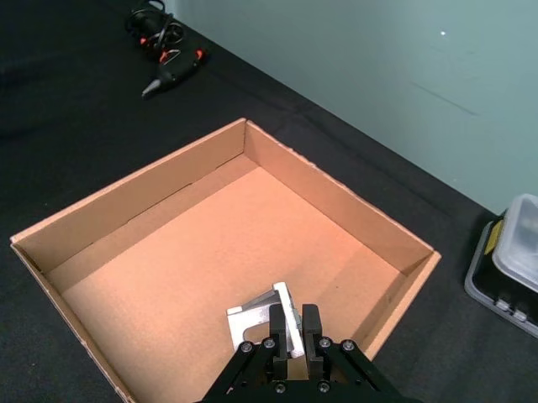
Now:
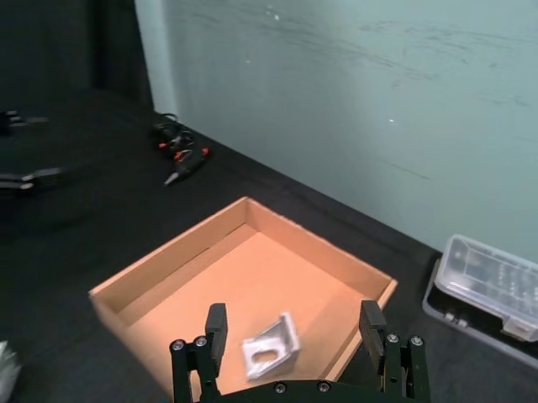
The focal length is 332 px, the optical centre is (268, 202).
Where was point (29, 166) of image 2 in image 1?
out of view
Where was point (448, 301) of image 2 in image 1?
[504, 285]
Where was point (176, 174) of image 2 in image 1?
[158, 82]
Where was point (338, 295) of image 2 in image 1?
[355, 260]
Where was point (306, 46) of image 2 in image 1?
out of view
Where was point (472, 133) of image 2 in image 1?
out of view
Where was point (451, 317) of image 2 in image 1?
[505, 306]
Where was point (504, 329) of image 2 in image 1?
out of view
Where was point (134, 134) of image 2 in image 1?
[111, 26]
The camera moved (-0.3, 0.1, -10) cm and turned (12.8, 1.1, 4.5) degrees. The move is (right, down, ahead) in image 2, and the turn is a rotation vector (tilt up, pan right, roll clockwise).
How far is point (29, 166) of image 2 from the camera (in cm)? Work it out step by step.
In image 1: out of view, so can't triangulate
Estimated depth ≈ 49.8 cm
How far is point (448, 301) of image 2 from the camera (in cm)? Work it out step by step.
In image 1: (504, 285)
Lens distortion: small
Without the rotation = (504, 285) rotated by (-12.8, -1.1, -4.5) degrees = (522, 347)
Disparity in x = 522 - 448 = 74 px
Pixels from centre = 522 - 268 = 254 px
Depth = (focal length · move right - pixels from centre · move ahead) / disparity = (332 · (-0.3) - 254 · (-10)) / 74 = (-99.6 - (-2540)) / 74 = 2440.4 / 74 = 33.0 cm
